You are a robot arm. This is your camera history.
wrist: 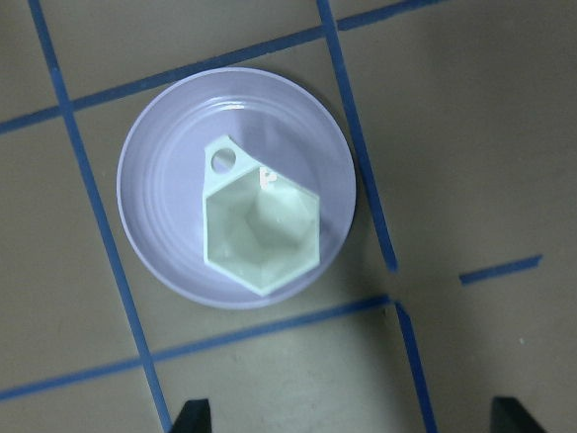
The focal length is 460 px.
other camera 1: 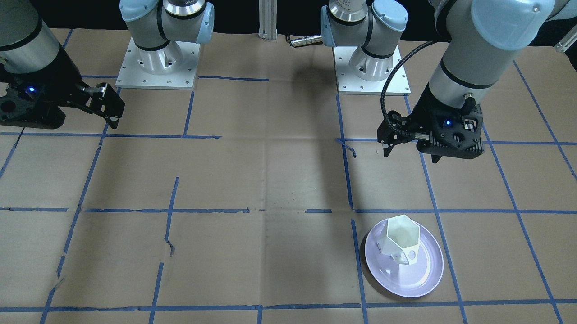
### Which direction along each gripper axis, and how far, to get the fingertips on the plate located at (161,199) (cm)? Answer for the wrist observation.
15.8 cm to the left; 6.6 cm up; 27.4 cm forward

